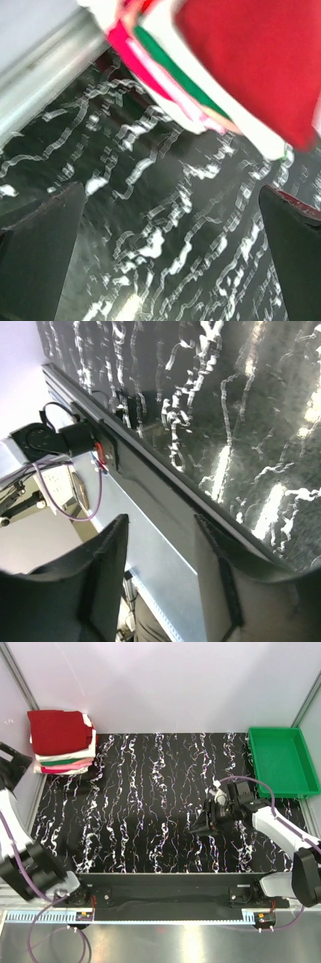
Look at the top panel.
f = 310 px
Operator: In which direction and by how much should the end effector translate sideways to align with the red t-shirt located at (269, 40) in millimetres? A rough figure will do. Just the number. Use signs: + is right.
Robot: 97
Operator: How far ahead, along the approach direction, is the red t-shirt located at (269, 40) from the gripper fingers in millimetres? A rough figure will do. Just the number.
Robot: 212
